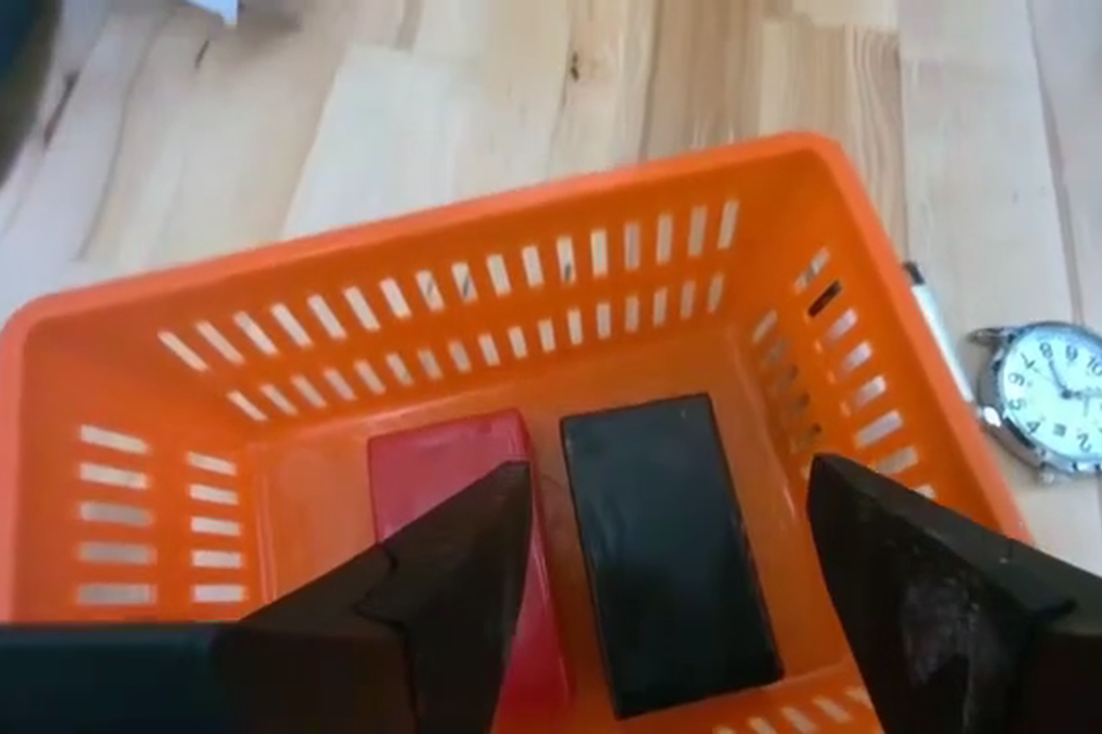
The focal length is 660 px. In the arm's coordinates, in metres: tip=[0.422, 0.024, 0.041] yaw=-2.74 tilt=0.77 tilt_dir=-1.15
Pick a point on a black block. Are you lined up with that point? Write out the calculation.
Black block: pixel (666, 551)
Where the gripper would land if lowered vertically: (670, 525)
Gap right in the image ≈ -0.001 m
Gap up in the image ≈ -0.005 m
Image right, in the arm's axes = (cos(yaw), sin(yaw)) = (cos(-2.74), sin(-2.74)) = (-0.920, -0.391)
Image up, in the arm's axes = (-sin(yaw), cos(yaw)) = (0.391, -0.920)
Move = gap right * image right + gap up * image up = -0.001 * (-0.920, -0.391) + (-0.005) * (0.391, -0.920) = (-0.001, 0.005) m
Target = tip + move = (0.422, 0.024) + (-0.001, 0.005) = (0.421, 0.029) m
Length of the move = sqrt((-0.001)^2 + 0.005^2) = 0.005 m
Lined up (within 0.02 m)? 0.005 < 0.02, so yes
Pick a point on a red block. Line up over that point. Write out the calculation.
Red block: pixel (443, 461)
Where the gripper would land if lowered vertically: (670, 525)
Gap right in the image ≈ -0.049 m
Gap up in the image ≈ 0.013 m
Image right, in the arm's axes = (cos(yaw), sin(yaw)) = (cos(-2.74), sin(-2.74)) = (-0.920, -0.391)
Image up, in the arm's axes = (-sin(yaw), cos(yaw)) = (0.391, -0.920)
Move = gap right * image right + gap up * image up = -0.049 * (-0.920, -0.391) + 0.013 * (0.391, -0.920) = (0.050, 0.007) m
Target = tip + move = (0.422, 0.024) + (0.050, 0.007) = (0.472, 0.031) m
Length of the move = sqrt(0.050^2 + 0.007^2) = 0.050 m
Lined up to begin with (within 0.02 m)? 0.050 >= 0.02, so no
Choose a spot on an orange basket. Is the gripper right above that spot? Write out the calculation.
Orange basket: pixel (207, 325)
Where the gripper would land if lowered vertically: (670, 525)
Gap right in the image ≈ -0.089 m
Gap up in the image ≈ 0.031 m
Image right, in the arm's axes = (cos(yaw), sin(yaw)) = (cos(-2.74), sin(-2.74)) = (-0.920, -0.391)
Image up, in the arm's axes = (-sin(yaw), cos(yaw)) = (0.391, -0.920)
Move = gap right * image right + gap up * image up = -0.089 * (-0.920, -0.391) + 0.031 * (0.391, -0.920) = (0.094, 0.006) m
Target = tip + move = (0.422, 0.024) + (0.094, 0.006) = (0.516, 0.030) m
Length of the move = sqrt(0.094^2 + 0.006^2) = 0.094 m
Lined up (within 0.02 m)? 0.094 >= 0.02, so no
